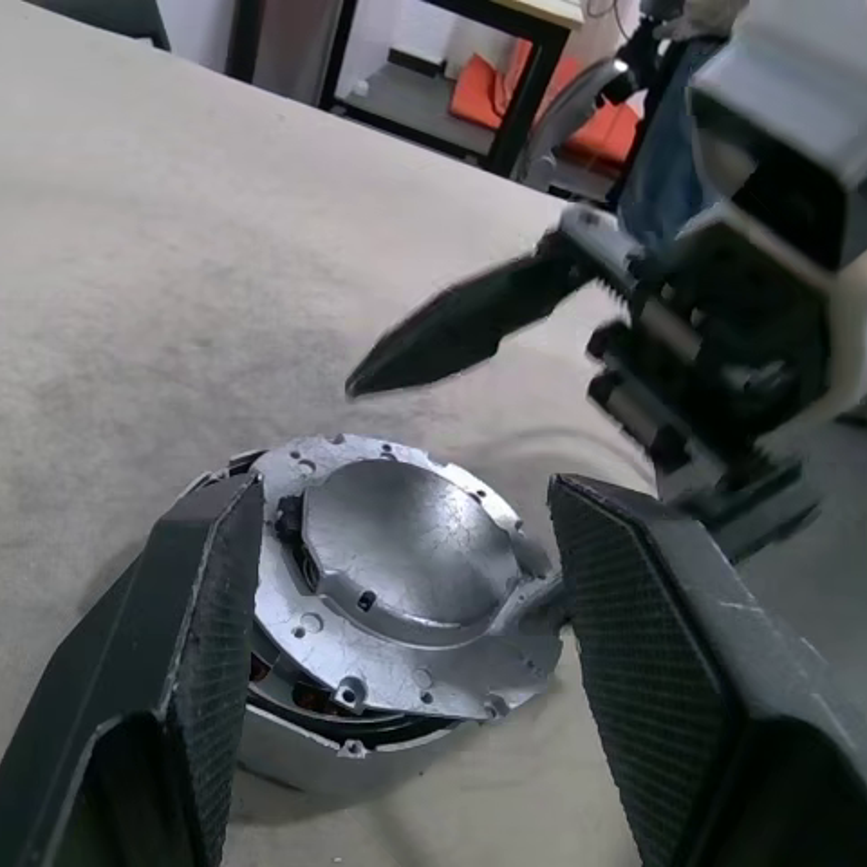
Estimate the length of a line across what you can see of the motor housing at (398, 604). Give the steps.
True size ≈ 8.3 cm
Edges: (392, 443), (405, 775)
Size in pixels = sqrt((405 - 392)^2 + (775 - 443)^2) = 332 px
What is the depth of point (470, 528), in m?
0.17
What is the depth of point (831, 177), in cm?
12.6
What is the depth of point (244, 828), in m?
0.15
